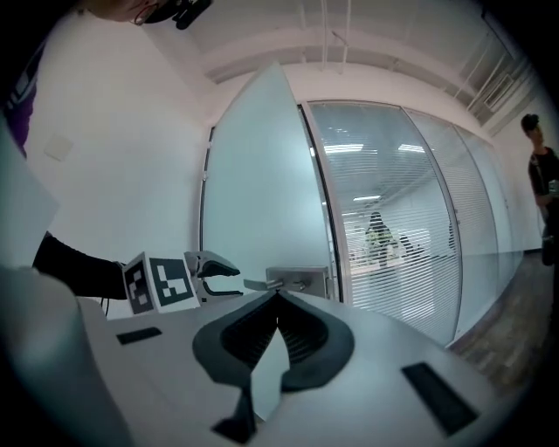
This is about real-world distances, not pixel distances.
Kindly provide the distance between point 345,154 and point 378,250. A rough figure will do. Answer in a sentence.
Measured in 3D, the distance from point 345,154 to point 378,250 is 662 millimeters.
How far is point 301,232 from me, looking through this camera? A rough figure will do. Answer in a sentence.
Point 301,232 lies at roughly 297 millimeters from the camera.
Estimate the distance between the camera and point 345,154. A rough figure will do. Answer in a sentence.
The camera is separated from point 345,154 by 791 millimeters.
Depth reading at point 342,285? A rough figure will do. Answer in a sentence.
Point 342,285 lies at roughly 645 millimeters from the camera.
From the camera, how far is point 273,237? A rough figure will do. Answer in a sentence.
In this image, the depth of point 273,237 is roughly 364 millimeters.
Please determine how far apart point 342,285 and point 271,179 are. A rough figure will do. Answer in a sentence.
The distance separating point 342,285 and point 271,179 is roughly 657 millimeters.
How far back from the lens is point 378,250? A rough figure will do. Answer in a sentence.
From the viewpoint of this photo, point 378,250 is 659 millimeters away.
